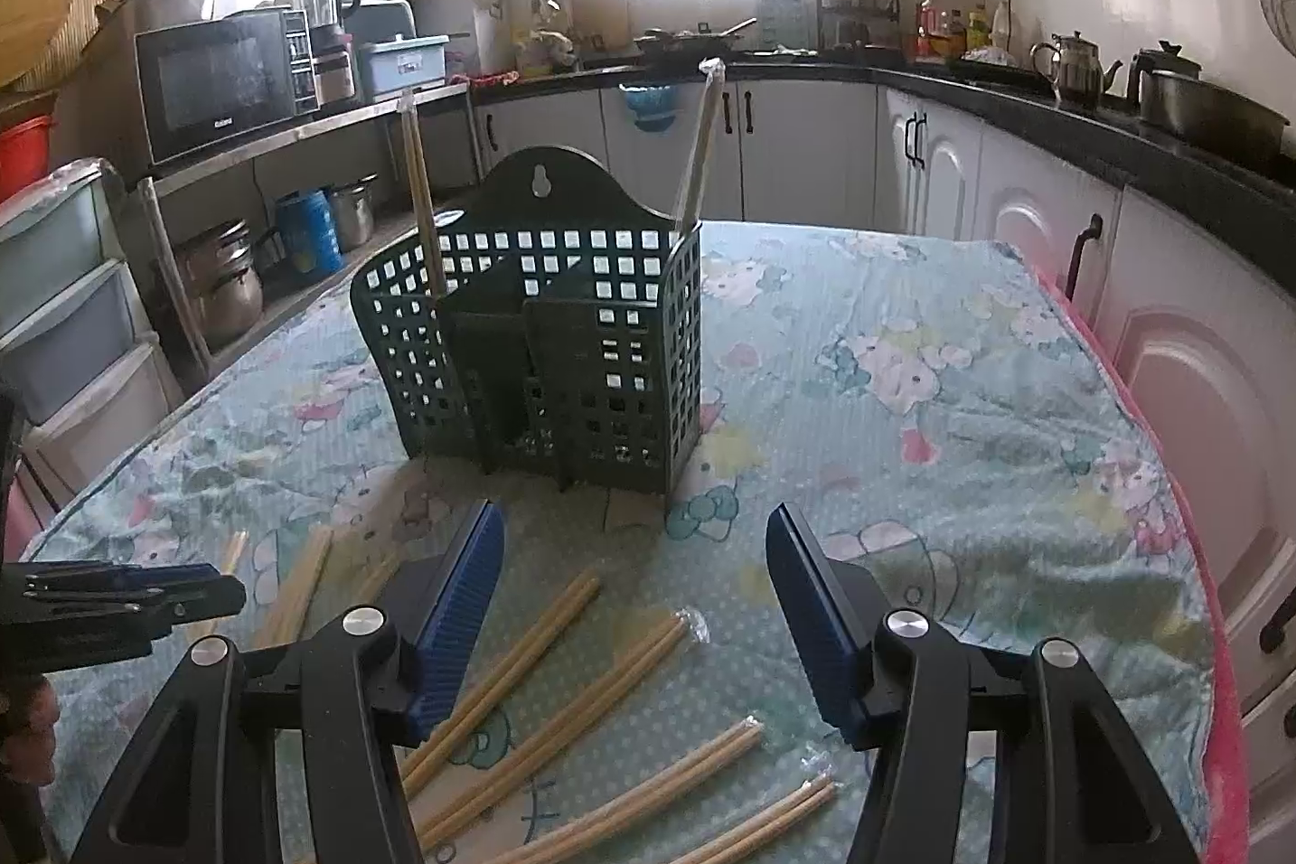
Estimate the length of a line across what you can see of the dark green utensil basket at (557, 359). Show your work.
Real span ≈ 17.3 cm
Opposite edges: (525, 150), (525, 469)
Apparent span = 469 - 150 = 319 px
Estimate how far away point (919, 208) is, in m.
1.060
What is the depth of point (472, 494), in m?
0.287
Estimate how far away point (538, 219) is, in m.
0.293
